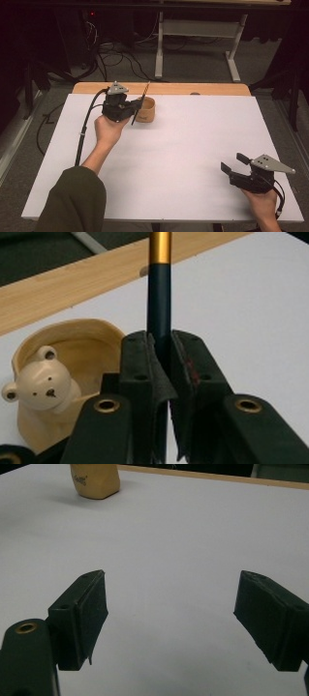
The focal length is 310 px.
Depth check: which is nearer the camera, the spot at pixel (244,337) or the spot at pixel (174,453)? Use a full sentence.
Weighing the spot at pixel (244,337) against the spot at pixel (174,453) for camera distance, the nearer is the spot at pixel (174,453).
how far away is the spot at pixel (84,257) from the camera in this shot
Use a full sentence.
In this image, the depth of the spot at pixel (84,257) is roughly 1.619 meters.
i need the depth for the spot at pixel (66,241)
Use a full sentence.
The spot at pixel (66,241) lies at roughly 1.703 meters from the camera.
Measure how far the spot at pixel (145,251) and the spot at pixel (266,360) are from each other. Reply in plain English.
Straight-line distance, the spot at pixel (145,251) to the spot at pixel (266,360): 0.254 meters.
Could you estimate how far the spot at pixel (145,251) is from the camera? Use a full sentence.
The z-distance from the camera to the spot at pixel (145,251) is 0.474 meters.
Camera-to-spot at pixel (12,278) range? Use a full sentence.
Seen from the camera, the spot at pixel (12,278) lies at a depth of 1.422 meters.
